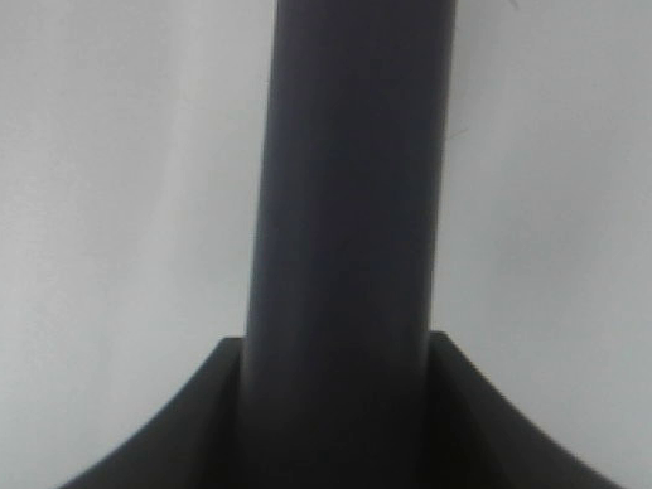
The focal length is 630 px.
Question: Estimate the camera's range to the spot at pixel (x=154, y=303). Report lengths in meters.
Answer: 0.259 m

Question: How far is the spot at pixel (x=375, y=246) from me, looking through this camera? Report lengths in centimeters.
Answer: 9.4 cm

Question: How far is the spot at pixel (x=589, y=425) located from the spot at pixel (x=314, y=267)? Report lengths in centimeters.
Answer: 25.8 cm

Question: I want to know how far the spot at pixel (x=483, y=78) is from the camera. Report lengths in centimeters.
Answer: 26.3 cm

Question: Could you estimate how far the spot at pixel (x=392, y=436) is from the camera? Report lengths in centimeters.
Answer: 9.6 cm

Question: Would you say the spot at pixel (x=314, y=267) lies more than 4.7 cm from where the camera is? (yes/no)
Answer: yes

